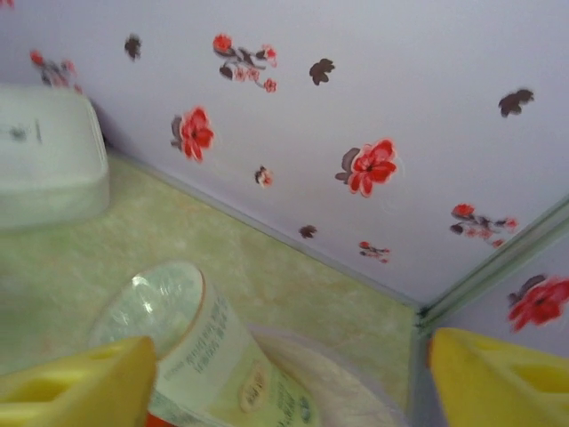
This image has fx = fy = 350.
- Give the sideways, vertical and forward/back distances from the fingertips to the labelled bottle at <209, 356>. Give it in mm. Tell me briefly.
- Approximately 37 mm to the left, 51 mm down and 45 mm forward.
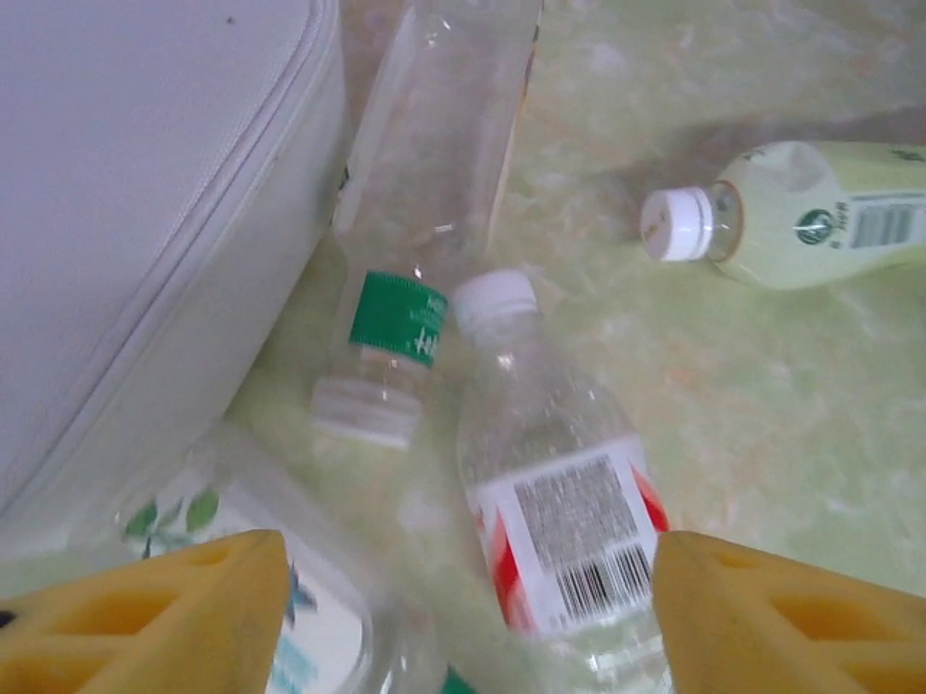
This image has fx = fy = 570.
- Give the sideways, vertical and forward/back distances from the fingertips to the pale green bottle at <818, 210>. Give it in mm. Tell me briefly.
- Approximately 133 mm to the right, 12 mm up and 149 mm forward.
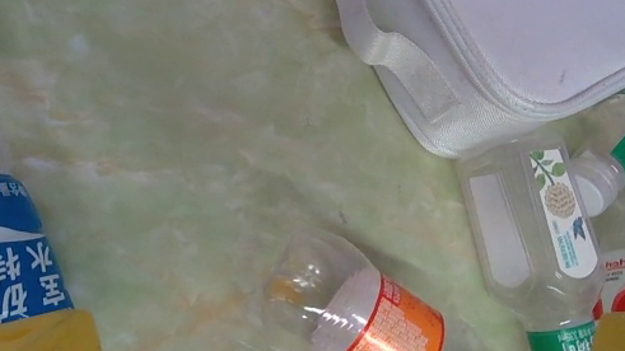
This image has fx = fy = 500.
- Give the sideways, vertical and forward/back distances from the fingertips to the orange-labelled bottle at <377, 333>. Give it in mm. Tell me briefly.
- Approximately 15 mm to the right, 112 mm down and 89 mm forward.
